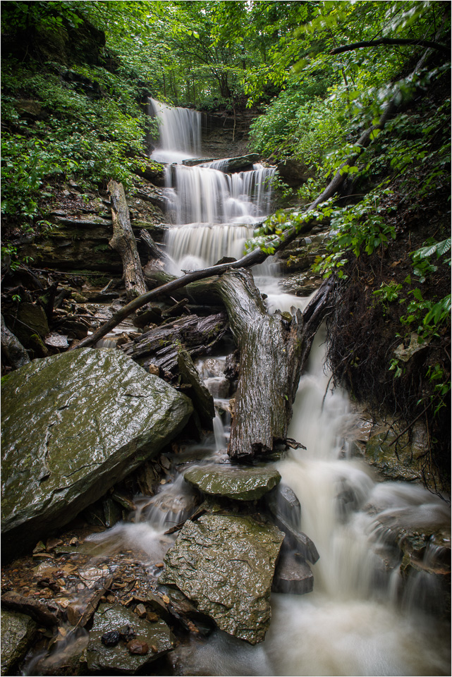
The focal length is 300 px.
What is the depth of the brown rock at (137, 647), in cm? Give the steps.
Edges: (126, 647), (149, 647)
True size ≈ 12.7 cm
Size in pixels = 149 - 126 = 23 px
Distance from the camera = focal length * true size / size in pixels = 300 * 12.7 / 23 = 165.7 cm
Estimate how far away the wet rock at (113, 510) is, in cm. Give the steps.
Edges: (107, 497), (112, 527)
True size ≈ 28.6 cm
Size in pixels = sqrt((112 - 107)^2 + (527 - 497)^2) = 30 px
Distance from the camera = focal length * true size / size in pixels = 300 * 28.6 / 30 = 286.0 cm
